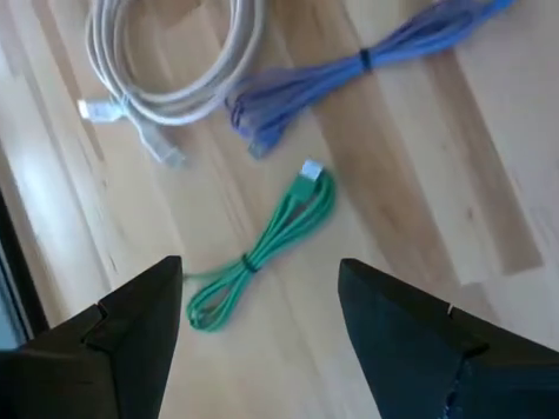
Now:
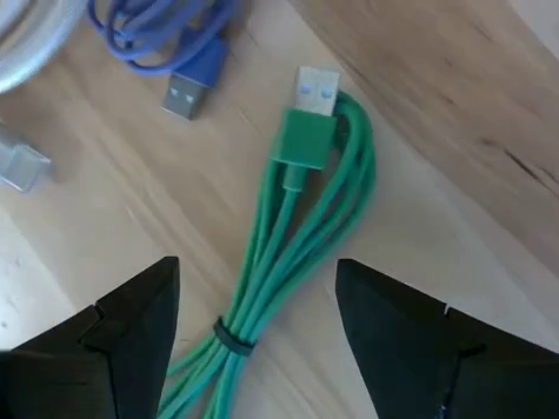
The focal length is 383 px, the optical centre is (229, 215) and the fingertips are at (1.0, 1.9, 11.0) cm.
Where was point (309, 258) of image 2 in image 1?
[291, 238]
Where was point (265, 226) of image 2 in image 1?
[276, 218]
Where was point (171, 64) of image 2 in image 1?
[254, 135]
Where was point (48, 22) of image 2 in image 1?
[207, 105]
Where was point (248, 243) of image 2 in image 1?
[267, 223]
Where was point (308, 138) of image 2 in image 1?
[302, 188]
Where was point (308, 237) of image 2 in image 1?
[292, 229]
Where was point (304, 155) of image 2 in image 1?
[299, 194]
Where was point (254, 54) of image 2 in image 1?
[293, 140]
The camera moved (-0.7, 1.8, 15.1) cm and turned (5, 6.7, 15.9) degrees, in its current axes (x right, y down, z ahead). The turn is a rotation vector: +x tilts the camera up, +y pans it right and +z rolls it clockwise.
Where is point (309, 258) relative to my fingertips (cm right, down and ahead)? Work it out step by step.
In image 1: (291, 238)
Lens distortion: small
Without the rotation = (291, 238) rotated by (-5, -6.7, -15.9) degrees = (255, 259)
Parallax in x = 255 − 309 = -54 px
Pixels from centre = 255 − 229 = 26 px
Depth = (focal length × move right − pixels from centre × move ahead) / parallax = (383 × (-0.7) − 26 × 15.1) / (-54) = (-268.1 − 392.6) / (-54) = -660.7 / (-54) = 12.2 cm
Right of the camera = (x − centre x) × depth / focal length = (309 − 229) × 12.2 / 383 = 2.5 cm
Down from the camera = (y − centre y) × depth / focal length = (258 − 215) × 12.2 / 383 = 1.4 cm
From the fingertips = (right, down, depth) − fingertips = (2.5, 1.4, 12.2) − (1.0, 1.9, 11.0) = (1.5, -0.5, 1.2) cm
Between the fingers? maybe
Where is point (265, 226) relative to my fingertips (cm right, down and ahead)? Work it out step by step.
In image 1: (276, 218)
Lens distortion: small, but the parallax is too slight for a reliable depth
Estimated depth ≈ 12.2 cm
Right of the camera = (x − centre x) × depth / focal length = (265 − 229) × 12.2 / 383 = 1.1 cm
Down from the camera = (y − centre y) × depth / focal length = (226 − 215) × 12.2 / 383 = 0.4 cm
From the fingertips = (right, down, depth) − fingertips = (1.1, 0.4, 12.2) − (1.0, 1.9, 11.0) = (0.1, -1.5, 1.2) cm
Between the fingers? no
